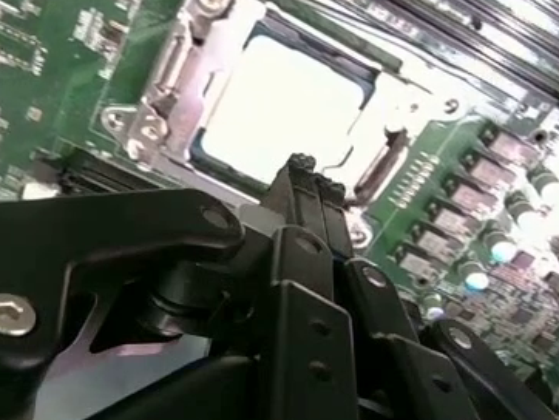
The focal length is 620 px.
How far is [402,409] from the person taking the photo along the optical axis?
3.44 inches

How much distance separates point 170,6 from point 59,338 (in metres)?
0.139

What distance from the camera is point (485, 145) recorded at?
0.667ft

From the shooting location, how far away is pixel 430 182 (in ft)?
0.699

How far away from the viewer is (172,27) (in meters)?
0.189

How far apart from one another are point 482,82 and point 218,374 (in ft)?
0.485

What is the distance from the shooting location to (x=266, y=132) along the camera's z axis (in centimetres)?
19.6

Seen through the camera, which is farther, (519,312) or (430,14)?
(519,312)

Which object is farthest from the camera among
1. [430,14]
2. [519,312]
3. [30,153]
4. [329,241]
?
[519,312]

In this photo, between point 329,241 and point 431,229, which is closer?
point 329,241

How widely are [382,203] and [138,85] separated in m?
0.092

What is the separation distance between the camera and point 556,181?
204mm

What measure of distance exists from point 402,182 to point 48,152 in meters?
0.122

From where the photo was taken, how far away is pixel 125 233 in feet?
0.309

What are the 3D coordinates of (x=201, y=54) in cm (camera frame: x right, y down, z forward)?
(-2.4, -4.7, 18.6)

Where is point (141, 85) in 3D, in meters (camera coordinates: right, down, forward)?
(-0.045, -0.040, 0.198)

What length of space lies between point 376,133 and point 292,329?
0.122 metres

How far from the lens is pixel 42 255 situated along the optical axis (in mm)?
81

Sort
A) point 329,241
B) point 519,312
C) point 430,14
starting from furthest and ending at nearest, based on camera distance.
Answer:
1. point 519,312
2. point 430,14
3. point 329,241

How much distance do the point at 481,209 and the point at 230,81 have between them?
9.8 cm

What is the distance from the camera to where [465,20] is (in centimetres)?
18.6

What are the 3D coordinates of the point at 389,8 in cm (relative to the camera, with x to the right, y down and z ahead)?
(3.2, -5.9, 18.5)
